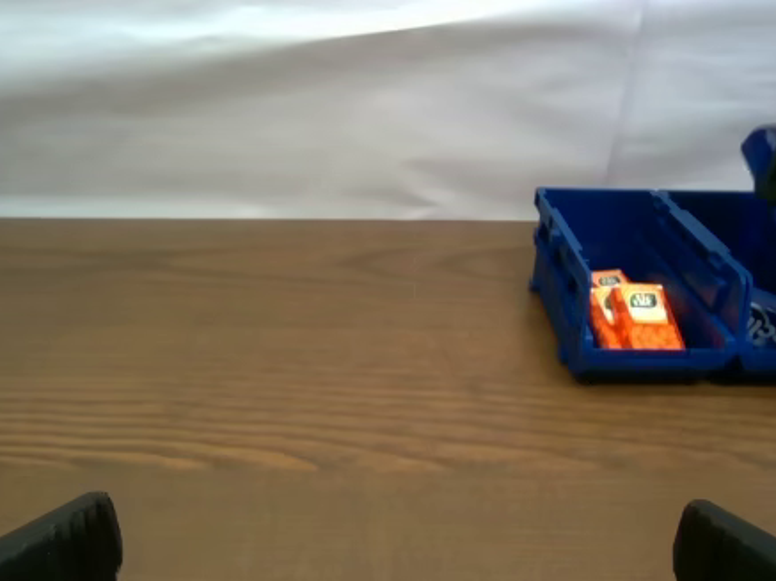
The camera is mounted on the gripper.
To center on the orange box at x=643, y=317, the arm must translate right.
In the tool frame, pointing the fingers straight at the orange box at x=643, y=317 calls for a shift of 154mm right and 95mm down.
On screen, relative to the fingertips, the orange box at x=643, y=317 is higher.
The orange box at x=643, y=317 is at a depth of 384mm.
